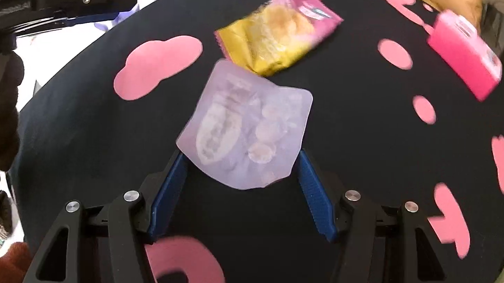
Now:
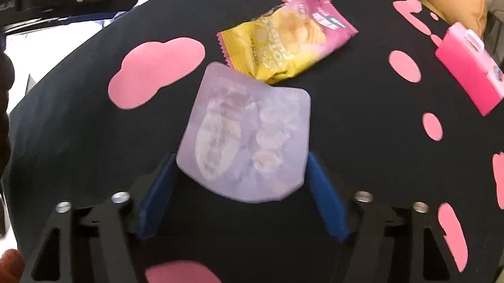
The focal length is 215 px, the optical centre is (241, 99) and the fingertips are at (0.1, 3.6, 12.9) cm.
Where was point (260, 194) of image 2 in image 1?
[250, 183]
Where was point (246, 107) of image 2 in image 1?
[250, 103]
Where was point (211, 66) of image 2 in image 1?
[219, 63]
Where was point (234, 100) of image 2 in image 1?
[239, 95]
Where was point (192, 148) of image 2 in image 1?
[194, 134]
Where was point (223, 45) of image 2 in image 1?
[221, 42]
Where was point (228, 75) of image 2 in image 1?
[235, 72]
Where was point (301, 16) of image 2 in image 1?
[288, 10]
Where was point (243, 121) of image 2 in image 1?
[245, 115]
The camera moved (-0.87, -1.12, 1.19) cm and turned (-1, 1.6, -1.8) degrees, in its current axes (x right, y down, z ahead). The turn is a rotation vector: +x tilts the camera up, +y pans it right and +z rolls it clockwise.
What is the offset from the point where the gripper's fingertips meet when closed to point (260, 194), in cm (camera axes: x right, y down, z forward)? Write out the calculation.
Same point in image 1: (250, 183)
Lens distortion: too large to triangulate
Depth ≈ 11.1 cm
Right of the camera ≈ 1.1 cm
Down from the camera ≈ 5.2 cm
Offset = (right, down, depth) - fingertips = (1.1, 5.2, 11.1) - (0.1, 3.6, 12.9) = (1.0, 1.6, -1.8) cm
Is that point where the fingertips would close? maybe
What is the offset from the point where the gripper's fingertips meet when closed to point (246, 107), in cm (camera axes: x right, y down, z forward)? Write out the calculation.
Same point in image 1: (250, 103)
Lens distortion: small
Corrected for the turn = (250, 103) rotated by (1, -1.6, 1.8) degrees = (244, 99)
Parallax in y = 99 - 107 = -8 px, too small to triangulate
Depth ≈ 13.5 cm
Right of the camera = (x - centre x) × depth / focal length = (246 - 241) × 13.5 / 215 = 0.3 cm
Down from the camera = (y - centre y) × depth / focal length = (107 - 99) × 13.5 / 215 = 0.5 cm
Offset = (right, down, depth) - fingertips = (0.3, 0.5, 13.5) - (0.1, 3.6, 12.9) = (0.2, -3.1, 0.6) cm
Is that point where the fingertips would close? no
